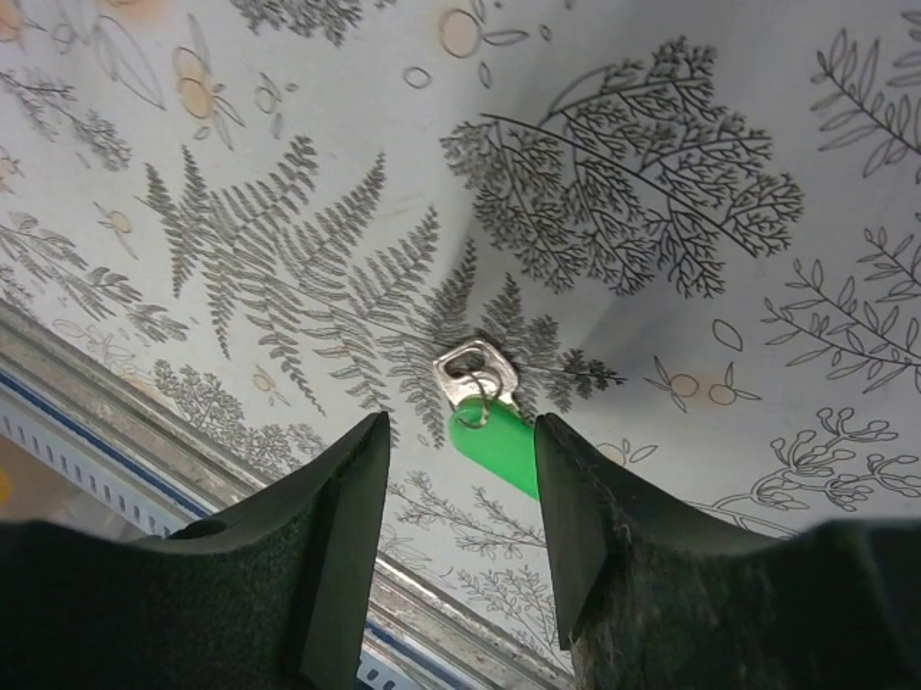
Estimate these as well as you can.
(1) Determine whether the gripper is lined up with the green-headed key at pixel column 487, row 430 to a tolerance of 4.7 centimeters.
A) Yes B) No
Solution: A) Yes
